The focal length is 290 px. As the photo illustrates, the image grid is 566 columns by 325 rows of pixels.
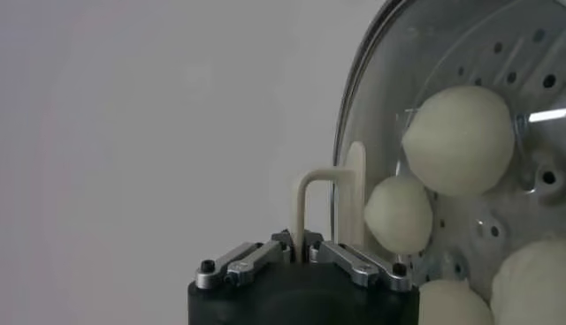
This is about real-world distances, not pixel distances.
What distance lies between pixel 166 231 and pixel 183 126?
0.18 metres

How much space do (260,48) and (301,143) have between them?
0.17 metres

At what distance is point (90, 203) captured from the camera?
1.576 feet

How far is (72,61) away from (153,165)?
0.707 ft

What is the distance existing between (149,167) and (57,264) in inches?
8.67

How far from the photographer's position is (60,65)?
1.555 feet

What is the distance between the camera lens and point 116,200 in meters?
0.48

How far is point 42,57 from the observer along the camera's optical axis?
0.47 m

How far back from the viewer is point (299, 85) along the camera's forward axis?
495 millimetres

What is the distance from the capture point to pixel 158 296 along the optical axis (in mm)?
486

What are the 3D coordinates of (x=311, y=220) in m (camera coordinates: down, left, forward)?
(0.099, -0.048, 0.510)

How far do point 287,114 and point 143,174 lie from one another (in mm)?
262

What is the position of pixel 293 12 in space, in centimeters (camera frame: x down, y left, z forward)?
(-25.5, -1.5, 48.8)

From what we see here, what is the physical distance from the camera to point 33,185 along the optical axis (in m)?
0.48

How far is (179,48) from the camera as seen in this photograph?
475 millimetres

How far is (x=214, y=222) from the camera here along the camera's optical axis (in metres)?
0.49

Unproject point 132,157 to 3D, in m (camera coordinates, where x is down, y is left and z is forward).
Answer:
(-0.010, 0.254, 0.483)

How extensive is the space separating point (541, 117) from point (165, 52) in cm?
48.7
